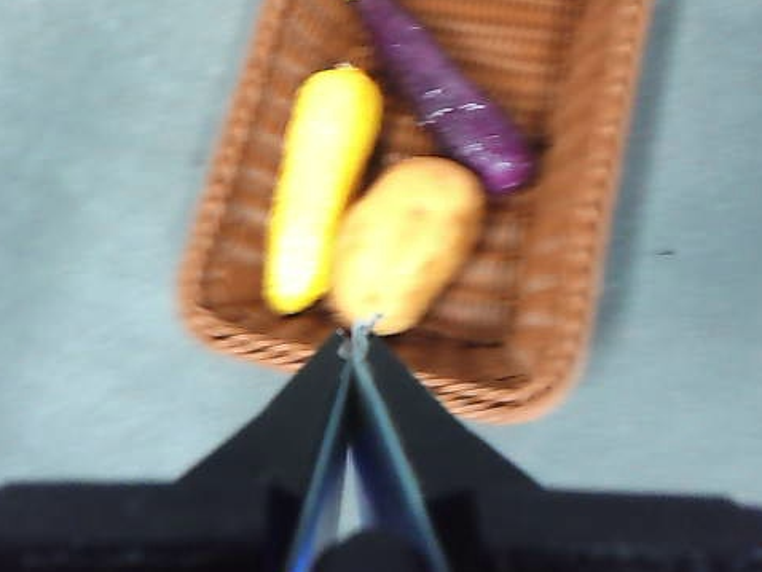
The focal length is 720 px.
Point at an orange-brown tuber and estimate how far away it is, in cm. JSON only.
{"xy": [408, 239], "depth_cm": 32.9}
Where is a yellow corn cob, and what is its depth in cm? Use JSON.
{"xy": [321, 184], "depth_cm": 36.2}
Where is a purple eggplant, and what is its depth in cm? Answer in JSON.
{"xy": [443, 85], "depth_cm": 36.3}
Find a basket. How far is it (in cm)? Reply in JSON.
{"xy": [589, 37], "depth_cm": 38.4}
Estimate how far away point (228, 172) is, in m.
0.360
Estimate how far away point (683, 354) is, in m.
0.360
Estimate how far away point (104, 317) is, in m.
0.415
